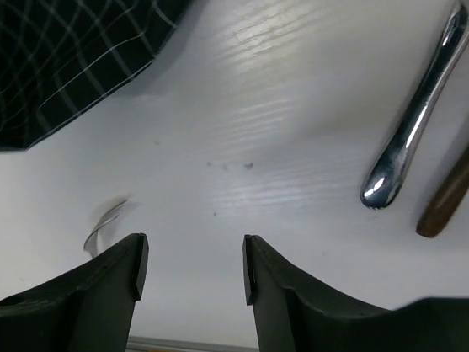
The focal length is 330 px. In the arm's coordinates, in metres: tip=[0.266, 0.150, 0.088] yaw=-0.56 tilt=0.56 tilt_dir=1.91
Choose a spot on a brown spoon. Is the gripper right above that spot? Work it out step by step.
Brown spoon: pixel (449, 195)
Going straight down, the gripper lands at: (249, 177)
Gap right in the picture ~ 0.102 m
Gap up in the picture ~ 0.013 m, after correcting for the viewing angle (in raw pixels, the point is below the landing spot)
Picture right, in the arm's axes = (cos(yaw), sin(yaw)) = (cos(-0.56), sin(-0.56)) = (0.847, -0.531)
Picture up, in the arm's axes = (-sin(yaw), cos(yaw)) = (0.531, 0.847)
Move = gap right * picture right + gap up * picture up = 0.102 * (0.847, -0.531) + 0.013 * (0.531, 0.847) = (0.093, -0.043) m
New position = tip + move = (0.266, 0.150) + (0.093, -0.043) = (0.359, 0.107) m
Length of the move = sqrt(0.093**2 + (-0.043)**2) = 0.102 m
Lined up (within 0.02 m)? 0.102 >= 0.02, so no
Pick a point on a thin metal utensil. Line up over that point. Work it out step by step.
Thin metal utensil: pixel (381, 185)
Going straight down, the gripper lands at: (249, 177)
Gap right in the picture ~ 0.073 m
Gap up in the picture ~ 0.010 m, after correcting for the viewing angle (in raw pixels, the point is below the landing spot)
Picture right, in the arm's axes = (cos(yaw), sin(yaw)) = (cos(-0.56), sin(-0.56)) = (0.847, -0.531)
Picture up, in the arm's axes = (-sin(yaw), cos(yaw)) = (0.531, 0.847)
Move = gap right * picture right + gap up * picture up = 0.073 * (0.847, -0.531) + 0.010 * (0.531, 0.847) = (0.067, -0.030) m
New position = tip + move = (0.266, 0.150) + (0.067, -0.030) = (0.333, 0.120) m
Length of the move = sqrt(0.067**2 + (-0.030)**2) = 0.073 m
Lined up already (within 0.02 m)? 0.073 >= 0.02, so no
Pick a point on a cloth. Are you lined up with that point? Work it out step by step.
Cloth: pixel (20, 66)
Going straight down, the gripper lands at: (249, 177)
Gap right in the picture ~ -0.166 m
Gap up in the picture ~ 0.056 m
Picture right, in the arm's axes = (cos(yaw), sin(yaw)) = (cos(-0.56), sin(-0.56)) = (0.847, -0.531)
Picture up, in the arm's axes = (-sin(yaw), cos(yaw)) = (0.531, 0.847)
Move = gap right * picture right + gap up * picture up = -0.166 * (0.847, -0.531) + 0.056 * (0.531, 0.847) = (-0.111, 0.136) m
New position = tip + move = (0.266, 0.150) + (-0.111, 0.136) = (0.155, 0.286) m
Length of the move = sqrt((-0.111)**2 + 0.136**2) = 0.176 m
Lined up (within 0.02 m)? 0.176 >= 0.02, so no
